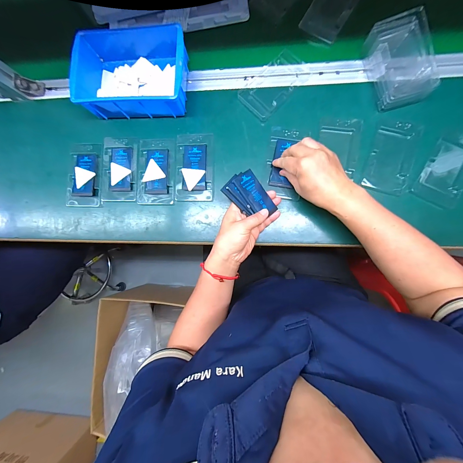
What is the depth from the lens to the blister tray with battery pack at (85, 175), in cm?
43.7
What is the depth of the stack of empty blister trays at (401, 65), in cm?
36.8
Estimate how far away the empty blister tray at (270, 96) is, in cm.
41.2
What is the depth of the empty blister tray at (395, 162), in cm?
38.4
